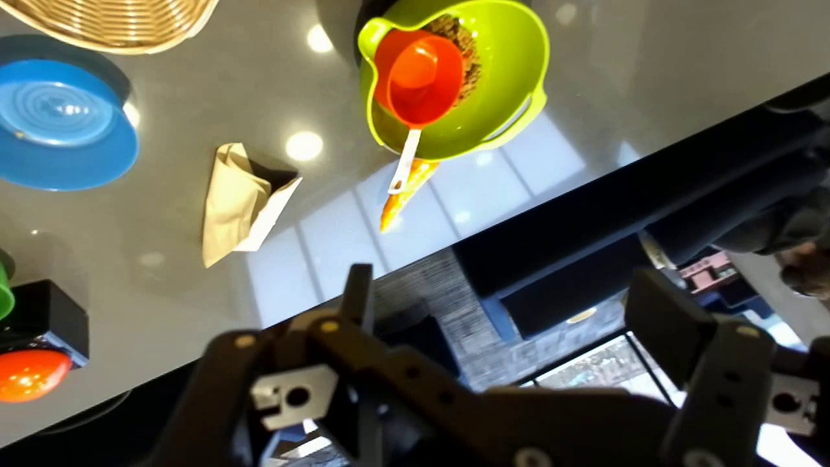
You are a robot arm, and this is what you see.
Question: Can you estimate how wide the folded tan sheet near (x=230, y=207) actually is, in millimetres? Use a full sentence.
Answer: From the image, the width of the folded tan sheet near (x=230, y=207) is estimated at 90 mm.

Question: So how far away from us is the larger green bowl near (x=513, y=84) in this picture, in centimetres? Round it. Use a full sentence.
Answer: Seen from the camera, the larger green bowl near (x=513, y=84) lies at a depth of 51 cm.

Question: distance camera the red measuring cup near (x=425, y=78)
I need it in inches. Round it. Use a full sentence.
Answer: Along the camera's viewing axis, the red measuring cup near (x=425, y=78) is 19 in out.

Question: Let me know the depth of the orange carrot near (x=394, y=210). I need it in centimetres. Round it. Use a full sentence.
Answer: Measured from the camera, the orange carrot near (x=394, y=210) is 66 cm away.

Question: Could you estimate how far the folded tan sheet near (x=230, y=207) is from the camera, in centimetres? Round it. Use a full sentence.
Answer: The folded tan sheet near (x=230, y=207) sits 56 cm from the camera.

